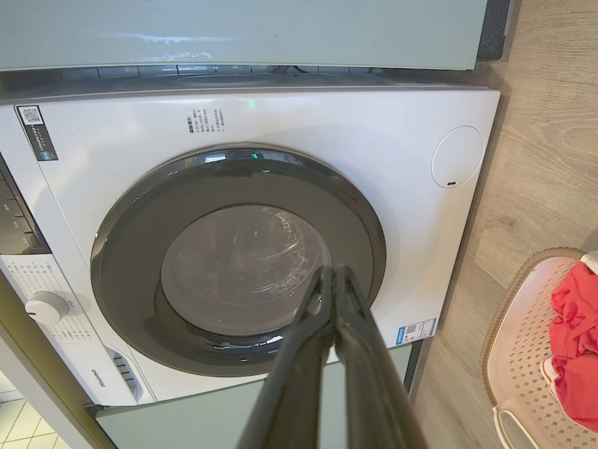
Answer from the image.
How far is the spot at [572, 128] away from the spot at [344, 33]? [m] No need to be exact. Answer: Just about 0.37 m.
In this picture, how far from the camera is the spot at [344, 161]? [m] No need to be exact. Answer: Somewhere near 0.51 m.
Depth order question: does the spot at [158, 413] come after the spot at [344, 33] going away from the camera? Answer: yes
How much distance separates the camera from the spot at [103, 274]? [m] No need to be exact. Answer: 0.50 m, roughly.
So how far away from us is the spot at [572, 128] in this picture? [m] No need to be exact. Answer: It's about 0.41 m away.
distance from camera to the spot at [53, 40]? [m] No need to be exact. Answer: I'd say 0.39 m.
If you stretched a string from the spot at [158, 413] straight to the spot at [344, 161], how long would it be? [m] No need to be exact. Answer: Close to 0.70 m.
